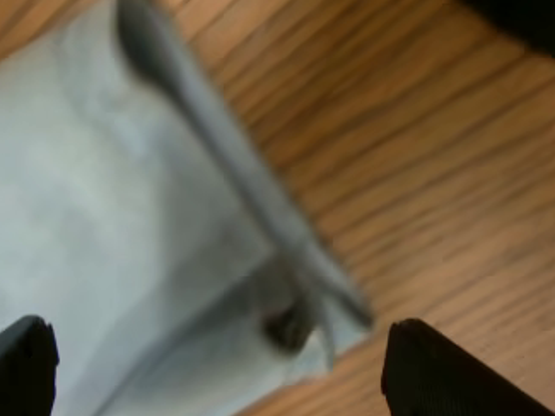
Along the gripper's pointing direction, the grey garment at (70, 198) lies ahead of the fingertips by 8 cm.
The lateral offset of the grey garment at (70, 198) from the gripper fingertips is 5 cm left.
